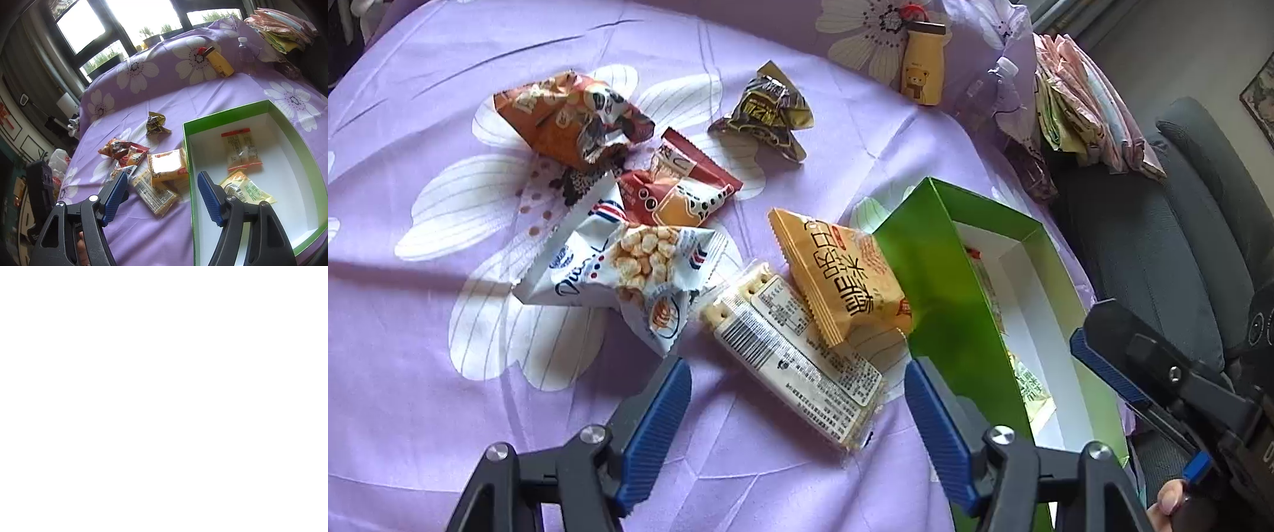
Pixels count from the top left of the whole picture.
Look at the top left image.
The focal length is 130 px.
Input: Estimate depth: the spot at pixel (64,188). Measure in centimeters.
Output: 38 centimeters
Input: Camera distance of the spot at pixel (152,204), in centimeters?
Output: 21 centimeters
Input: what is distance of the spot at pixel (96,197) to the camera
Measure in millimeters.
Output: 73 millimeters
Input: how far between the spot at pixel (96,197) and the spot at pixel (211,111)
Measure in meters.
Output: 0.33 meters
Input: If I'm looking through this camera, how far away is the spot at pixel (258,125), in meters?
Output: 0.23 meters
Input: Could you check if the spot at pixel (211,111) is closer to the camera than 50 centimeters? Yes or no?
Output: yes
